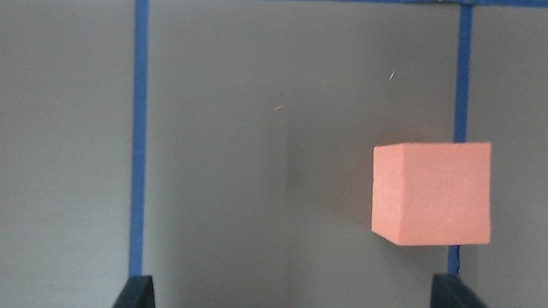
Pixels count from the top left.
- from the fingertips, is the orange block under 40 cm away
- yes
